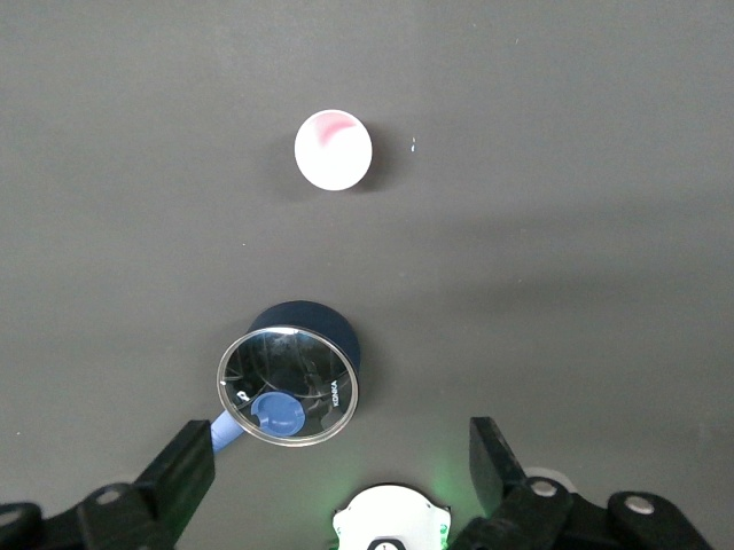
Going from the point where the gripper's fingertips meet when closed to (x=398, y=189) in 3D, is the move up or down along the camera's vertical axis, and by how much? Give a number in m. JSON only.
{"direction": "up", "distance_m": 0.168}

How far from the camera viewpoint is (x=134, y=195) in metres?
0.541

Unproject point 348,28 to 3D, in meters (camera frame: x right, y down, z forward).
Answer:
(-0.024, -0.263, 0.461)

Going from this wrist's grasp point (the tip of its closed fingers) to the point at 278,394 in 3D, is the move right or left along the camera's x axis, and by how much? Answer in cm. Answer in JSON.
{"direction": "left", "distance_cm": 9.0}

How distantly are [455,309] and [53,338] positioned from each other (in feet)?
1.850

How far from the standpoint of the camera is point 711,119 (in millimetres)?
471

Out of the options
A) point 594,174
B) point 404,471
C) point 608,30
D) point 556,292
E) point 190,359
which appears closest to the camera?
point 608,30

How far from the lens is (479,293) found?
56.1cm

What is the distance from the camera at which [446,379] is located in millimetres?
609

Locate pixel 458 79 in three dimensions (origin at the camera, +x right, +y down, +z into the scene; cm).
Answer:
(9.3, -21.4, 47.2)

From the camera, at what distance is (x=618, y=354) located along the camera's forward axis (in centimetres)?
58.0

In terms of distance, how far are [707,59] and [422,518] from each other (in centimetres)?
68.0

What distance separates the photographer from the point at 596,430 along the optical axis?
62.4 centimetres

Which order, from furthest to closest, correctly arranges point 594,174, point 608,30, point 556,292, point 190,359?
point 190,359 > point 556,292 > point 594,174 > point 608,30

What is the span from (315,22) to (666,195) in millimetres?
433

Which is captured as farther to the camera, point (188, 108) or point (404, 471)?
point (404, 471)

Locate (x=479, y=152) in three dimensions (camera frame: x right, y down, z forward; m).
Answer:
(0.123, -0.143, 0.499)

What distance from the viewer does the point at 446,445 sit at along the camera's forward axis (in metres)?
0.649

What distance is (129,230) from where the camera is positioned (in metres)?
0.559

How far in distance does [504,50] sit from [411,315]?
0.320 meters

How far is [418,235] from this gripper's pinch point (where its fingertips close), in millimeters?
397

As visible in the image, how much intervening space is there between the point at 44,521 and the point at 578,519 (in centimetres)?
12.4

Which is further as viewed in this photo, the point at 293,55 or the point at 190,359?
the point at 190,359

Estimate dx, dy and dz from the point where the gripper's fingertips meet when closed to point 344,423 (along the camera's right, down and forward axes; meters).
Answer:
(-0.021, 0.112, 0.374)

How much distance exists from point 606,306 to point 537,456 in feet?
0.816

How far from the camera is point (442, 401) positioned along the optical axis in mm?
622
